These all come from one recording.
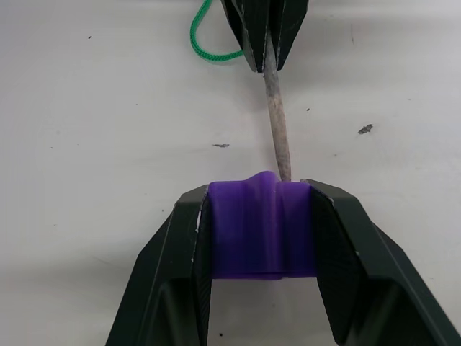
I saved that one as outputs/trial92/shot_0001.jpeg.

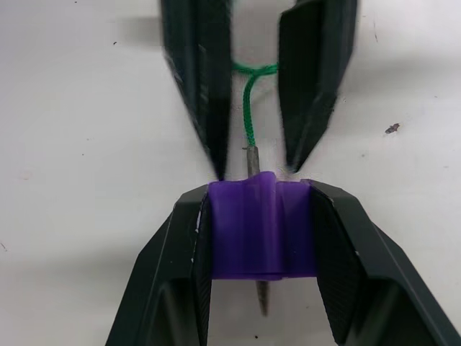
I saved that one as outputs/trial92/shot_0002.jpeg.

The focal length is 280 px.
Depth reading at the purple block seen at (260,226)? Roughly 0.081 m.
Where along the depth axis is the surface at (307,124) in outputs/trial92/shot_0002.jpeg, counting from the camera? Roughly 0.082 m.
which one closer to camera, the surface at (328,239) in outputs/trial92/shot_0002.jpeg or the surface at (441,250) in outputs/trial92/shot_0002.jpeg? The surface at (328,239) in outputs/trial92/shot_0002.jpeg.
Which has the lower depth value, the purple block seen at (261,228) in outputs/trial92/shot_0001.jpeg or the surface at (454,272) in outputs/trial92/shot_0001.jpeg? The purple block seen at (261,228) in outputs/trial92/shot_0001.jpeg.
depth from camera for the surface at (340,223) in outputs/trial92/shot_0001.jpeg Roughly 0.066 m.
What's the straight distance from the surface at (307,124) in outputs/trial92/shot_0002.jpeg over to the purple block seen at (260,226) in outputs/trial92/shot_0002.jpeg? Roughly 0.033 m.
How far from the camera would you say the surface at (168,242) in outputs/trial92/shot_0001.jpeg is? Roughly 0.065 m.
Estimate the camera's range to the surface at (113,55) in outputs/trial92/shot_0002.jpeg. Roughly 0.119 m.
